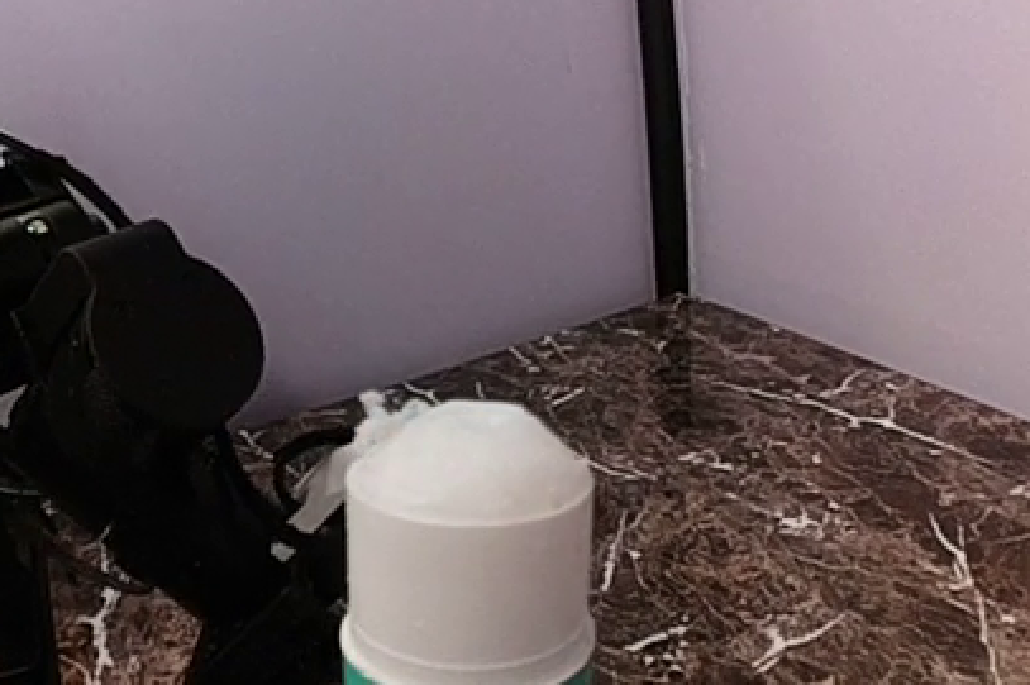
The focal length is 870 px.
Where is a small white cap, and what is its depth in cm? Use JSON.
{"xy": [469, 501], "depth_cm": 6.6}
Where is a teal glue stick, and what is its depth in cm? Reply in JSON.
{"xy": [469, 633], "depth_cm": 6.6}
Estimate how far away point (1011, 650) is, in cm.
37.8
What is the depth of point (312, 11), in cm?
75.5
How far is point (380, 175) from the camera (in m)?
0.824
